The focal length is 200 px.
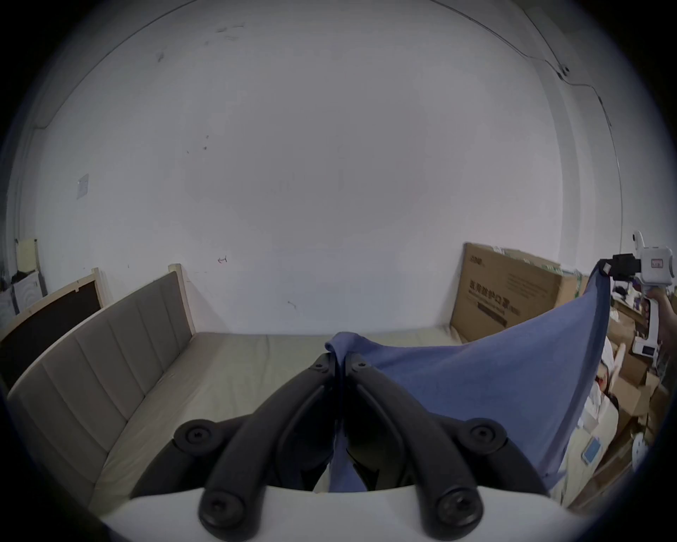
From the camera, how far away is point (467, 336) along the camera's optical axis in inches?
36.30

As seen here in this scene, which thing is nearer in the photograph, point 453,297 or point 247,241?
point 247,241

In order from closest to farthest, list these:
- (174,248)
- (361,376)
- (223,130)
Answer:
(361,376) → (223,130) → (174,248)

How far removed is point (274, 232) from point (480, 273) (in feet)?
3.333

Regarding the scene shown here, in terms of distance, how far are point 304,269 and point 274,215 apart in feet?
0.901

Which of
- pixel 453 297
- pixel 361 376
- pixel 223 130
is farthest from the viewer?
pixel 453 297

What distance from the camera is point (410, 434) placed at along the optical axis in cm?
4.5

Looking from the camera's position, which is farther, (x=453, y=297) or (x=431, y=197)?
(x=453, y=297)

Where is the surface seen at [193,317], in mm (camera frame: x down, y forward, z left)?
(251, 894, 794)

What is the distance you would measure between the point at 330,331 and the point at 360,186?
0.720m

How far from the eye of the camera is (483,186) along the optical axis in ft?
2.894

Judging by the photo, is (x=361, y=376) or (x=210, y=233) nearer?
(x=361, y=376)

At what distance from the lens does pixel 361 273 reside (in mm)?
937

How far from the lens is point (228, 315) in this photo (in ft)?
3.016

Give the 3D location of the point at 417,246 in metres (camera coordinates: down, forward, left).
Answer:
(-0.125, 0.934, -0.385)

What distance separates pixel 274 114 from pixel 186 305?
3.385 ft

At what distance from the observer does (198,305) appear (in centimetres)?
88.3

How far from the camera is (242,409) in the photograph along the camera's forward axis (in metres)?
0.507

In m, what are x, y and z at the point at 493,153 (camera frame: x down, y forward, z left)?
(-0.711, 0.828, -0.925)

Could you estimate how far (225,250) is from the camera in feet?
2.731

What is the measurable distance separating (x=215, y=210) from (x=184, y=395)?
78.1cm

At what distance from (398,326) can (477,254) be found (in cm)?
57.5

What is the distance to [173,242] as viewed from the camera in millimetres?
781
